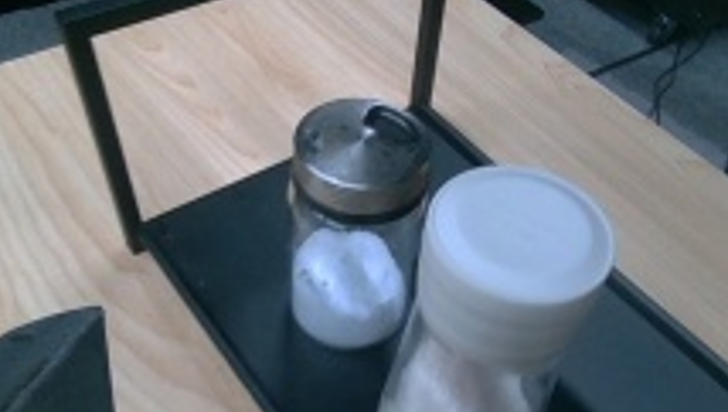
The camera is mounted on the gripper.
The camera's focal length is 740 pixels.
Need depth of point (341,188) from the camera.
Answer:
It's 11.1 in away.
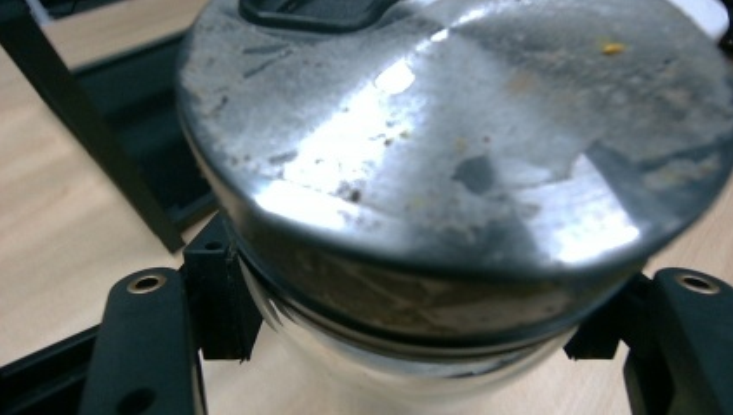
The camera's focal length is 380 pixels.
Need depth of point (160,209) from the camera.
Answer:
It's 6.8 in away.
